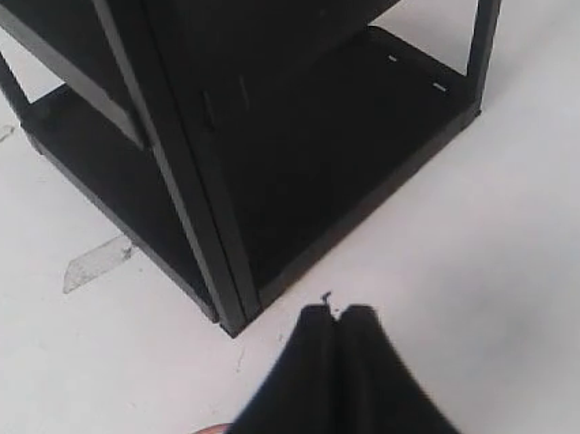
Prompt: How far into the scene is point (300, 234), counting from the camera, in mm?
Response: Somewhere near 393 millimeters.

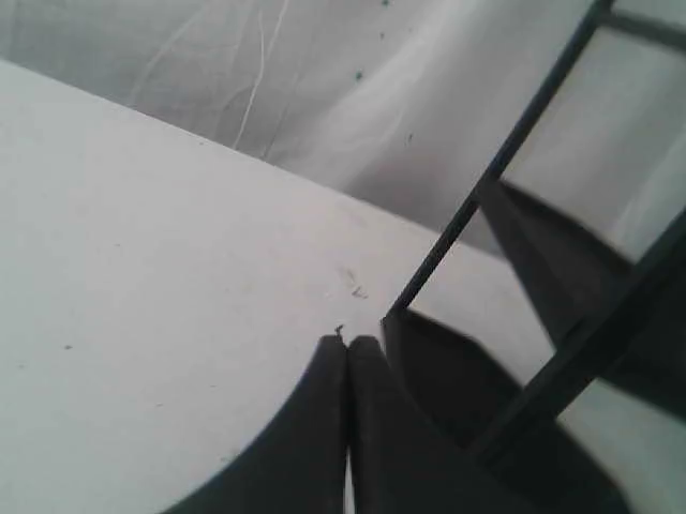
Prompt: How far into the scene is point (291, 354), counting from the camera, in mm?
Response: Somewhere near 419 millimeters.

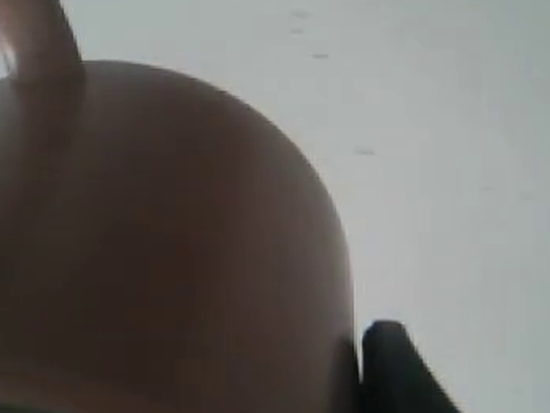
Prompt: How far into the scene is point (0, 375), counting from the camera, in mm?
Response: Somewhere near 73 millimeters.

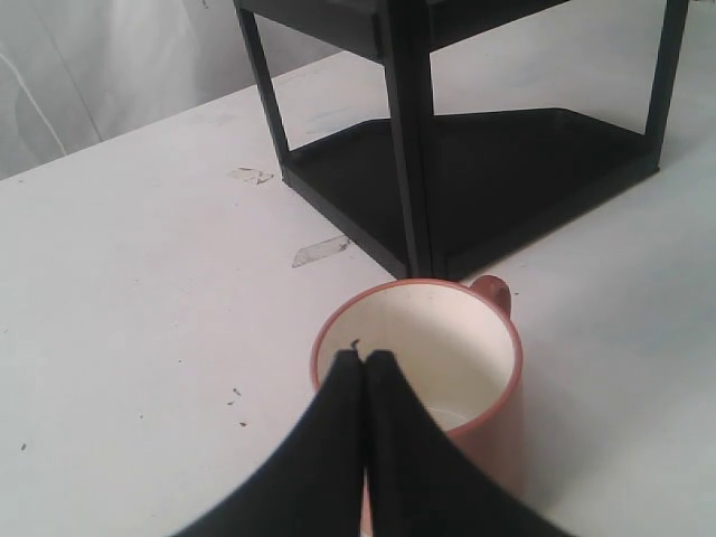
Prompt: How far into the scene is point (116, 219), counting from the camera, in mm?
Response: Somewhere near 515 millimeters.

